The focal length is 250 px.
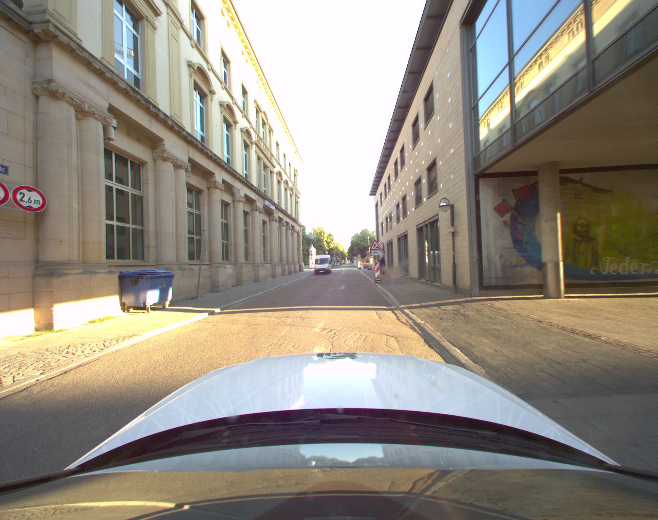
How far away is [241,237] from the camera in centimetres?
1649

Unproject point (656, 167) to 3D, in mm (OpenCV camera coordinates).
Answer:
(10750, -2995, 8202)

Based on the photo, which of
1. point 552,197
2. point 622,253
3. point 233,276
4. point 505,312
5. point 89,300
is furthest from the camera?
point 233,276

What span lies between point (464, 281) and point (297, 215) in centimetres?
3051

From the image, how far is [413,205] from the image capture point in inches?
613

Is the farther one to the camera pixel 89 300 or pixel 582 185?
pixel 582 185

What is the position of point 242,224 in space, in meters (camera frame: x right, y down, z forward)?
(-6.16, -2.27, 16.71)

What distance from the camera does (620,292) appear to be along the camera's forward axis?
8.20 m

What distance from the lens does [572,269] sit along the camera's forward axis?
8322mm

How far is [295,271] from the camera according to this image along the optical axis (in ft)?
108

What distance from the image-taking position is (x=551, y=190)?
7654mm

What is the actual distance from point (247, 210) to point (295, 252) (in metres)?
14.9

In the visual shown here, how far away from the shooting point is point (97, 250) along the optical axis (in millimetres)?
6916

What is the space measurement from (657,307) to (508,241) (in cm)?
355

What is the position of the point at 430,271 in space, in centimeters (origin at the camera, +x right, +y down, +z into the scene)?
(504, 66, 1287)

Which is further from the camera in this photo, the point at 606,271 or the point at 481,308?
the point at 606,271

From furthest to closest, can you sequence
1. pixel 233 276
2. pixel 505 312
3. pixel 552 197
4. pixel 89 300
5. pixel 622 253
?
pixel 233 276, pixel 622 253, pixel 552 197, pixel 89 300, pixel 505 312

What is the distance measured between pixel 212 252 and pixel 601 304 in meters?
15.4

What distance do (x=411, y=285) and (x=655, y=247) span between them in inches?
331

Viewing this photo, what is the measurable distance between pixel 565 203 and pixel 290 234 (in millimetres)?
25724

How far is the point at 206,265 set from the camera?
42.7 feet

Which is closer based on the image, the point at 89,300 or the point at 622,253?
the point at 89,300

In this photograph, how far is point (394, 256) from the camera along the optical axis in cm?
2249
